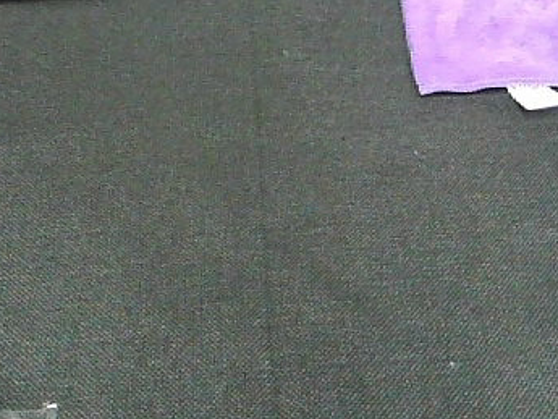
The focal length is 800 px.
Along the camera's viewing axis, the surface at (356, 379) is 31.3cm out.
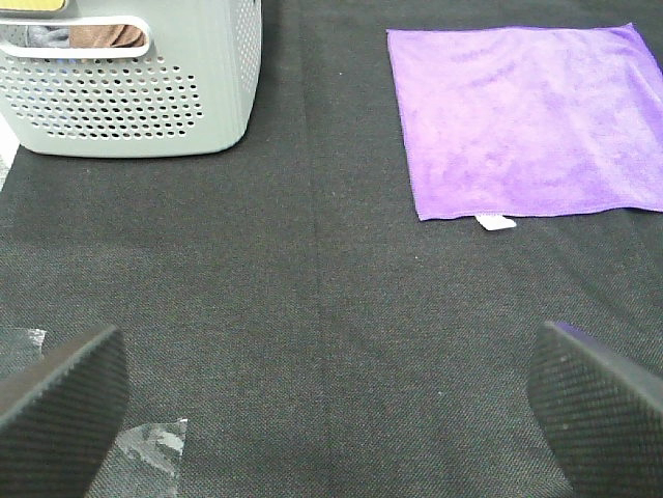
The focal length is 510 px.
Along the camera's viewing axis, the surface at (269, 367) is 31.5cm out.
